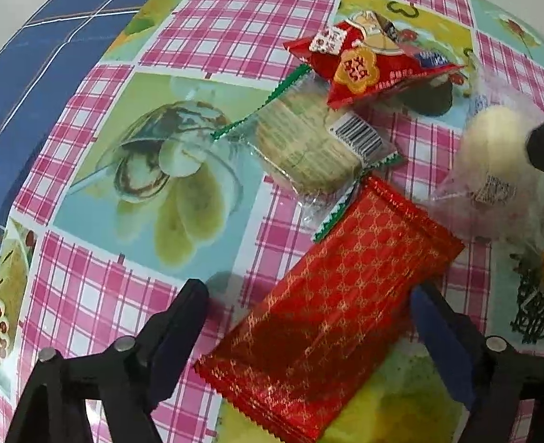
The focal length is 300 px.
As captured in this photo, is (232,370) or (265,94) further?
(265,94)

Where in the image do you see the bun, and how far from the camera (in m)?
[497,148], 0.103 m

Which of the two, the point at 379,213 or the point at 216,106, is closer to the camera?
the point at 379,213

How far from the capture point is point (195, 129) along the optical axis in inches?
6.13

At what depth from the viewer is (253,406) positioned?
10.3 centimetres

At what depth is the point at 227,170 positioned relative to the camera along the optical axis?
0.15m

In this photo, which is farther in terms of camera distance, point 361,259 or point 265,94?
point 265,94

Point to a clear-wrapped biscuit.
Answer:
(304, 148)

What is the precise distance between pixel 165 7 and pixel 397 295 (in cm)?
27.1

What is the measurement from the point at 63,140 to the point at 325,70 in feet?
0.58

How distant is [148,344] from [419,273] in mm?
109

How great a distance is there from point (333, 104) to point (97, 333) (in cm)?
15.4

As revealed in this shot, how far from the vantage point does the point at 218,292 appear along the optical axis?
0.13m

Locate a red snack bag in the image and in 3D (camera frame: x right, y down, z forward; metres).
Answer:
[367,62], at (0.040, -0.068, 0.109)

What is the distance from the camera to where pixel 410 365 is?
0.368 ft

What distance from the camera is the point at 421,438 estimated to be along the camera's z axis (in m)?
0.10

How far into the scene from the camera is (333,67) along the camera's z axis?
0.13 meters

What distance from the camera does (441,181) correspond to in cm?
14.0

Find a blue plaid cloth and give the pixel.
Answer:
(44, 76)

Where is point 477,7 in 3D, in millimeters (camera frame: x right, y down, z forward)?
(193, -207, 178)

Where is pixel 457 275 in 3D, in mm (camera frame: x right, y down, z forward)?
(90, 28, 124)
